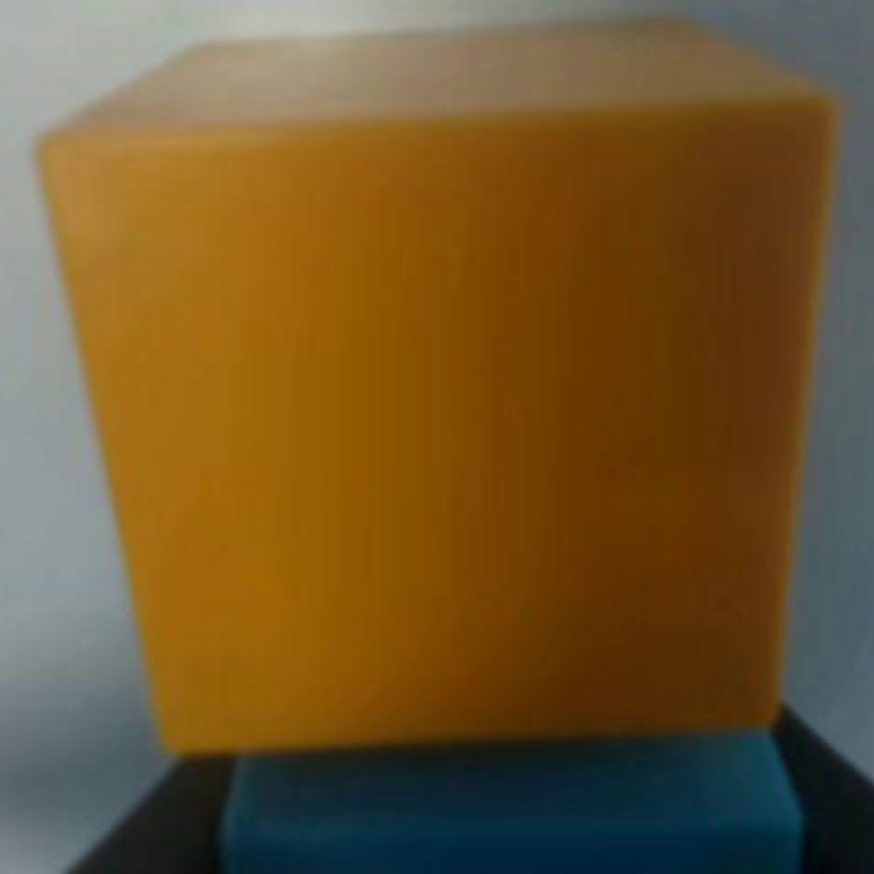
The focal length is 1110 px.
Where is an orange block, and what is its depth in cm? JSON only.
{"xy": [443, 310], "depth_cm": 7.5}
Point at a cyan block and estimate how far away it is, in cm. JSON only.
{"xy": [683, 805], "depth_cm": 9.5}
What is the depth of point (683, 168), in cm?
6.9
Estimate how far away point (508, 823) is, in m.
0.10
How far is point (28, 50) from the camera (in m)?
0.11
